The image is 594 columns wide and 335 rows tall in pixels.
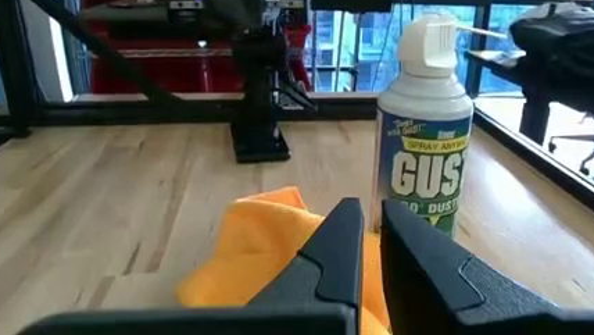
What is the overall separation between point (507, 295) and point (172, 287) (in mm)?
344

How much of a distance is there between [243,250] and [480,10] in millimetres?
3798

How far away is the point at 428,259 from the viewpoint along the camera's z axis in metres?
0.073

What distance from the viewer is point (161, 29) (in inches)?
43.92

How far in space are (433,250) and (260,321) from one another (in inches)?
1.82

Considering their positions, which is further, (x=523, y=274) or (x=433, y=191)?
(x=523, y=274)

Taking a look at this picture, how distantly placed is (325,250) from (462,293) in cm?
2.4

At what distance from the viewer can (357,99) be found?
810 mm

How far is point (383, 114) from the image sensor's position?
0.300 meters

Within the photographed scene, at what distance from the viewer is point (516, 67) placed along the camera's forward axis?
1.306m

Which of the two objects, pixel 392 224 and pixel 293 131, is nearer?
pixel 392 224

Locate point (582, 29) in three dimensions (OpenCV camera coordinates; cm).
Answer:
(78.0, -37.5, 113.6)

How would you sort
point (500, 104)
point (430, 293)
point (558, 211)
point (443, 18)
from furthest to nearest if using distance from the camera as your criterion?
point (500, 104), point (558, 211), point (443, 18), point (430, 293)

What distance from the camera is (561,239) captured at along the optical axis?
423 millimetres

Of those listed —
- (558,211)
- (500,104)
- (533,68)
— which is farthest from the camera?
(533,68)

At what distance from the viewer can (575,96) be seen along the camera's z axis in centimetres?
106.0

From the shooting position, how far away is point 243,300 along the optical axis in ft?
1.037

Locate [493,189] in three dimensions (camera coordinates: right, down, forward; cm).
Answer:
(23.6, 2.7, 52.1)

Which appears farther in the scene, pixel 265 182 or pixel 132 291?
pixel 265 182

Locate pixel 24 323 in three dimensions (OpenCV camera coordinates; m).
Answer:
(-0.190, 0.108, 0.339)

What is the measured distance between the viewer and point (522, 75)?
1.239m

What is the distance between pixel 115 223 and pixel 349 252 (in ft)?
1.411

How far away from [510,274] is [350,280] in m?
0.362
